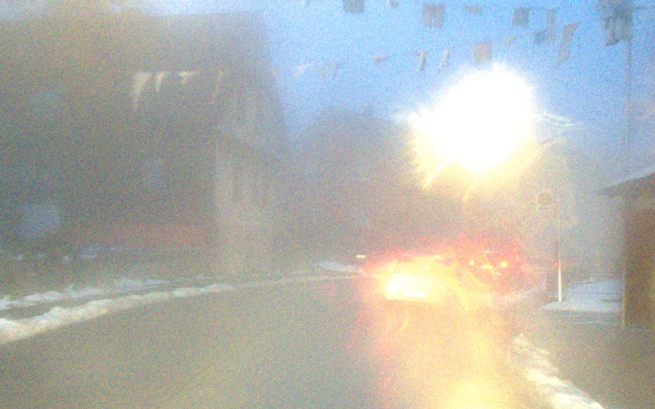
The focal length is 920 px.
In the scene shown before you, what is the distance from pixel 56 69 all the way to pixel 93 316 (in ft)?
25.1

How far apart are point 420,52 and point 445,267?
6.61m

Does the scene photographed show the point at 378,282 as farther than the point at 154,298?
Yes

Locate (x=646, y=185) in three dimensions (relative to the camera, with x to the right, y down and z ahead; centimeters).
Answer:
(546, -31, 1581)

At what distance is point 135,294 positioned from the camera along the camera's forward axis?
19.5 metres

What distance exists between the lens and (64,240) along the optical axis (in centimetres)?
2230

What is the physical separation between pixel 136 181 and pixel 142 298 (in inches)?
559

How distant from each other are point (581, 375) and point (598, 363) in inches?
54.0

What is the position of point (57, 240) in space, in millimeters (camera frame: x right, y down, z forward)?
(-6540, 827, 22251)

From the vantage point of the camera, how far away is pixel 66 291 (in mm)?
19777

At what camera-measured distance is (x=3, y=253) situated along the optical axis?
17768mm

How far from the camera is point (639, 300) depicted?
17.7 m

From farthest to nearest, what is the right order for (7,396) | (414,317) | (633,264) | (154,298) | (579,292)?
(579,292) > (414,317) > (154,298) > (633,264) > (7,396)

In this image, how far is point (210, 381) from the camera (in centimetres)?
989

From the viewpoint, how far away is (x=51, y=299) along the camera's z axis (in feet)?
61.1

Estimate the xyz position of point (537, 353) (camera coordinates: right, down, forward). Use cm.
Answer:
(288, 196, 1259)

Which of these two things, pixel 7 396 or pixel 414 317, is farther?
pixel 414 317

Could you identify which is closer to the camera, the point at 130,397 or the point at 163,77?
the point at 130,397

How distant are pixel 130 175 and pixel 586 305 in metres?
16.7

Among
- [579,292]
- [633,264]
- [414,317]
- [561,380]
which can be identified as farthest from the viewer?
[579,292]

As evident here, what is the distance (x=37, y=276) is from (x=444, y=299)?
30.6 feet

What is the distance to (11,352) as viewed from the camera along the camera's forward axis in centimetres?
1132

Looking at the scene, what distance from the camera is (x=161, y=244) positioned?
3254 cm
